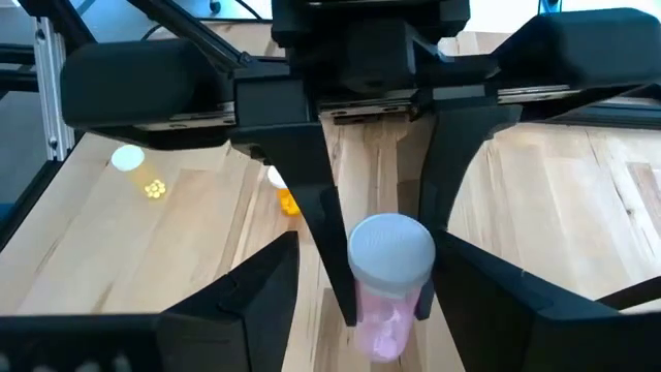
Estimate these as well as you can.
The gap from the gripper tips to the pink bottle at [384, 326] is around 0.031 m.
